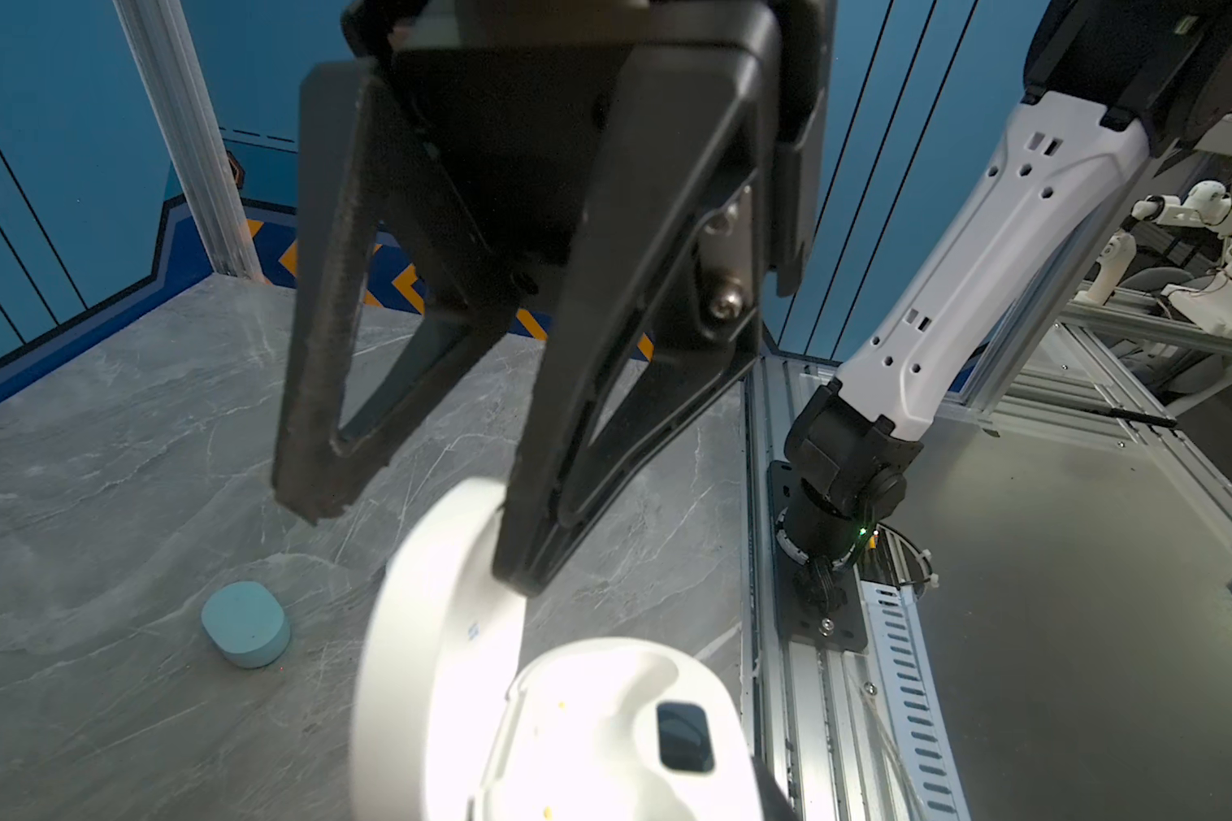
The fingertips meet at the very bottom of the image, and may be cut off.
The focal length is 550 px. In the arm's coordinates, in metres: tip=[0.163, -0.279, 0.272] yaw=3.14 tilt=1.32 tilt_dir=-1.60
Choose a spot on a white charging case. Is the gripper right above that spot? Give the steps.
White charging case: at (616, 811)
Going straight down, the gripper lands at: (620, 786)
Offset right in the picture ≈ -0.003 m
Offset up in the picture ≈ -0.011 m
Picture right, in the arm's axes = (cos(yaw), sin(yaw)) = (cos(3.14), sin(3.14)) = (-1.000, 0.002)
Picture up, in the arm's axes = (-sin(yaw), cos(yaw)) = (-0.002, -1.000)
Move = offset right * picture right + offset up * picture up = -0.003 * (-1.000, 0.002) + (-0.011) * (-0.002, -1.000) = (0.003, 0.011) m
Goal = tip + move = (0.163, -0.279) + (0.003, 0.011) = (0.166, -0.268) m
Length of the move = sqrt(0.003^2 + 0.011^2) = 0.011 m
Lined up (within 0.02 m)? 0.011 < 0.02, so yes
